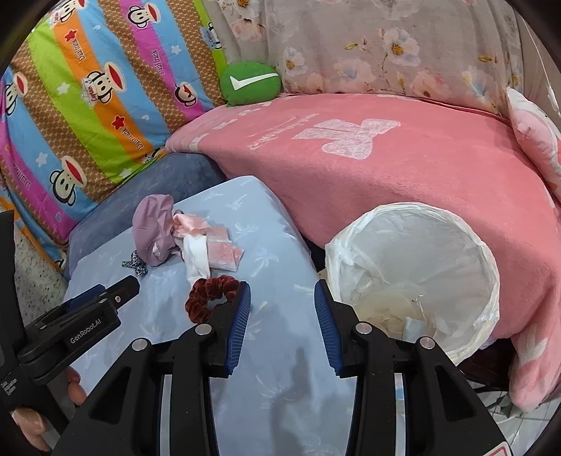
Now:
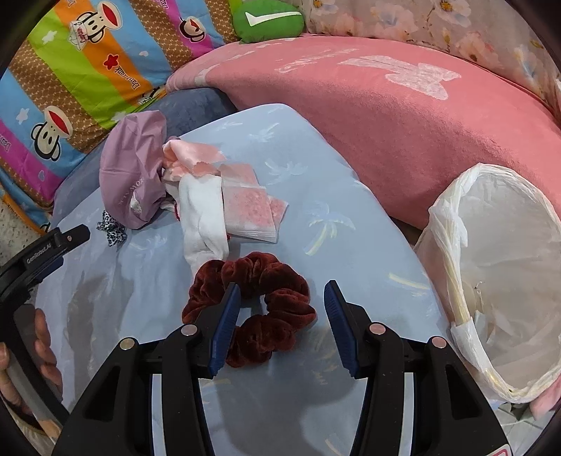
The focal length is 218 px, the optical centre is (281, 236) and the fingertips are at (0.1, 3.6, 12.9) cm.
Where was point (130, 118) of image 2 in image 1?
[151, 197]
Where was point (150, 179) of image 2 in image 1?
[166, 236]
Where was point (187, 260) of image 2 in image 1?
[188, 280]
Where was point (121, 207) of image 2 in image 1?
[146, 251]
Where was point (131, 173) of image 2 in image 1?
[153, 231]
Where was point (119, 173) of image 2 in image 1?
[146, 230]
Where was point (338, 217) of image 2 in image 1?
[271, 256]
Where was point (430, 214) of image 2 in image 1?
[325, 249]
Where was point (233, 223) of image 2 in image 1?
[212, 261]
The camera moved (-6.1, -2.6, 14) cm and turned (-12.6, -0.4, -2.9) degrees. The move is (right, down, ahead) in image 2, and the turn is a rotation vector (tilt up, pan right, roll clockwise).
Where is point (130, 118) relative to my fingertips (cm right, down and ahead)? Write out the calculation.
Match in image 1: (151, 197)
Lens distortion: too large to triangulate
Depth ≈ 14.9 cm
Right of the camera ≈ -14.7 cm
Down from the camera ≈ -11.4 cm
Offset = (right, down, depth) − fingertips = (-14.7, -11.4, 14.9) − (0.1, 3.6, 12.9) = (-14.8, -15.0, 2.0) cm
Between the fingers? no
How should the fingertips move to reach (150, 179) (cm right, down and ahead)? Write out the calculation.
Match in image 1: (166, 236)
Lens distortion: large, but it has little effect on this depth
Corrected for the turn = (166, 236) rotated by (12.6, 0.4, 2.9) degrees = (166, 181)
Disparity in x = 166 − 150 = 16 px
Pixels from centre = 166 − 281 = -115 px
Depth = (focal length × move right − pixels from centre × move ahead) / disparity = (218 × (-6.1) − (-115) × 14) / 16 = (-1329.8 − (-1610)) / 16 = 280.2 / 16 = 17.5 cm
Right of the camera ≈ -12.6 cm
Down from the camera ≈ -5.4 cm
Offset = (right, down, depth) − fingertips = (-12.6, -5.4, 17.5) − (0.1, 3.6, 12.9) = (-12.7, -9.0, 4.6) cm
Between the fingers? no
